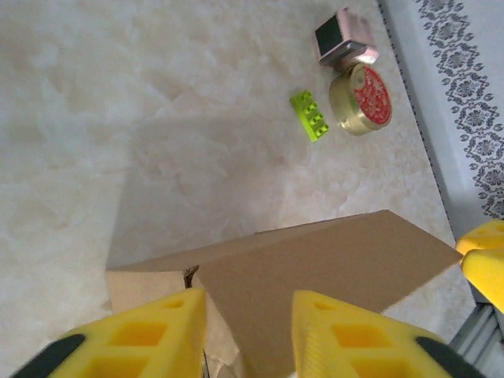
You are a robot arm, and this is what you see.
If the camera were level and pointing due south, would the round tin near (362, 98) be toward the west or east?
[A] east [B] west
B
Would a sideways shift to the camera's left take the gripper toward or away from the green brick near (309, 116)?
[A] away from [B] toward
A
